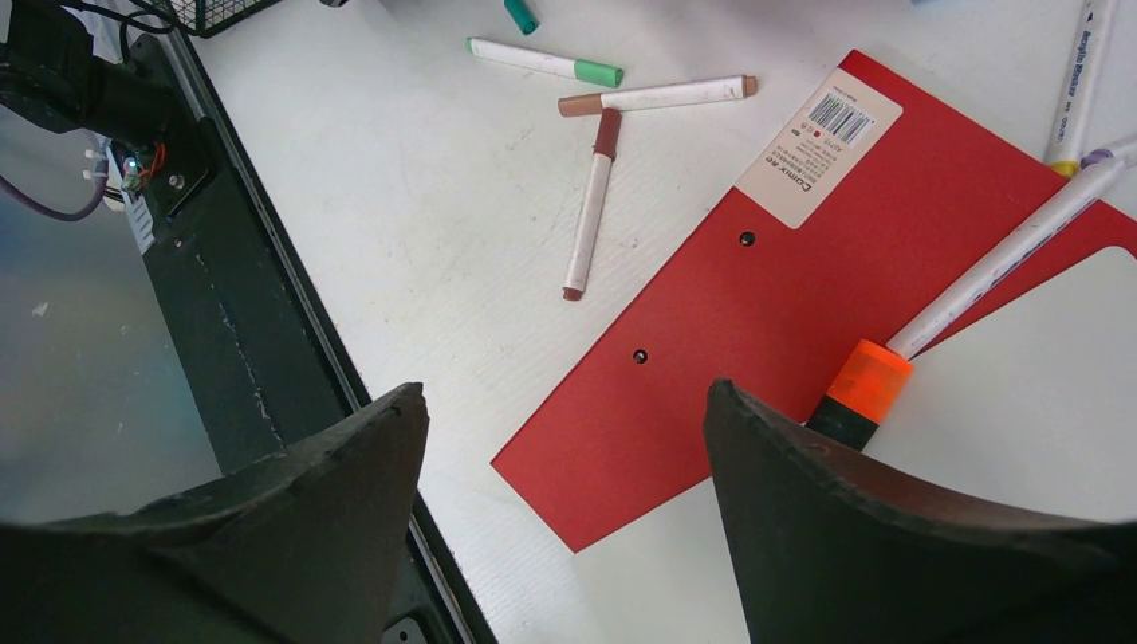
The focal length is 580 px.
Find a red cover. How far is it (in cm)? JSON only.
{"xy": [755, 314], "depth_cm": 30.5}
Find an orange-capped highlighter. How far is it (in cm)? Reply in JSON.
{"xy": [866, 388], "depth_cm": 27.0}
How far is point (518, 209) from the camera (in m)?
0.387
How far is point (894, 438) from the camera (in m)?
0.276
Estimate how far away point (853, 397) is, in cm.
27.1
